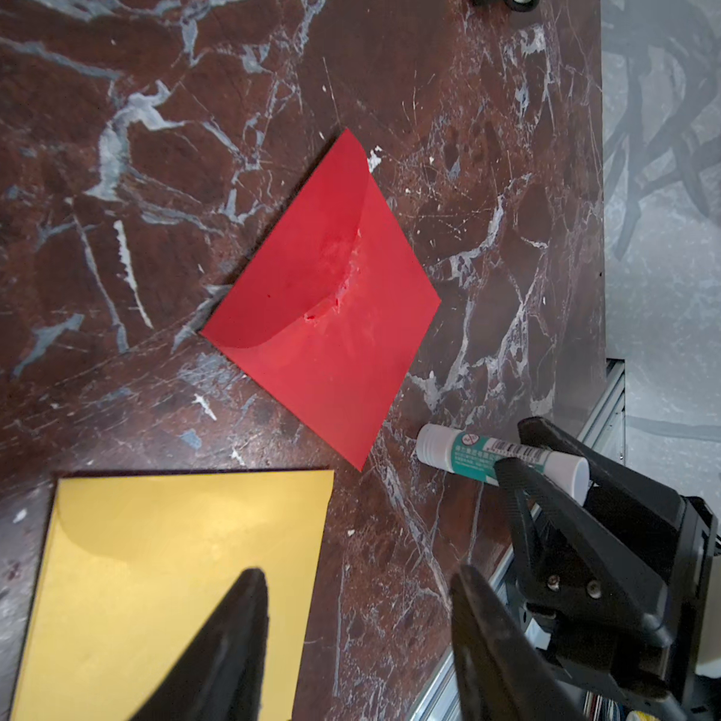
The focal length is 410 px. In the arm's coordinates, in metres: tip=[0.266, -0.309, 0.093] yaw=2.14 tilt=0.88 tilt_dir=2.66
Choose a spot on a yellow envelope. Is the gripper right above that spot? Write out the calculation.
Yellow envelope: pixel (173, 561)
Where the gripper would land: (205, 494)
Error right in the image ≈ -0.012 m
Error up in the image ≈ -0.020 m
Image right, in the arm's axes = (cos(yaw), sin(yaw)) = (cos(2.14), sin(2.14)) = (-0.539, 0.842)
Image up, in the arm's axes = (-sin(yaw), cos(yaw)) = (-0.842, -0.539)
Move = error right * image right + error up * image up = -0.012 * (-0.539, 0.842) + (-0.020) * (-0.842, -0.539) = (0.023, 0.001) m
New position = tip + move = (0.266, -0.309) + (0.023, 0.001) = (0.289, -0.308) m
Distance to move = sqrt(0.023^2 + 0.001^2) = 0.023 m
Lined up (within 0.02 m)? 0.023 >= 0.02, so no
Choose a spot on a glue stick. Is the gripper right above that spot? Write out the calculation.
Glue stick: pixel (464, 449)
Where the gripper would land: (205, 494)
Error right in the image ≈ 0.134 m
Error up in the image ≈ -0.007 m, after correcting for the viewing angle (in raw pixels, the point is above the landing spot)
Image right, in the arm's axes = (cos(yaw), sin(yaw)) = (cos(2.14), sin(2.14)) = (-0.539, 0.842)
Image up, in the arm's axes = (-sin(yaw), cos(yaw)) = (-0.842, -0.539)
Move = error right * image right + error up * image up = 0.134 * (-0.539, 0.842) + (-0.007) * (-0.842, -0.539) = (-0.066, 0.117) m
New position = tip + move = (0.266, -0.309) + (-0.066, 0.117) = (0.200, -0.192) m
Distance to move = sqrt((-0.066)^2 + 0.117^2) = 0.134 m
Lined up (within 0.02 m)? 0.134 >= 0.02, so no
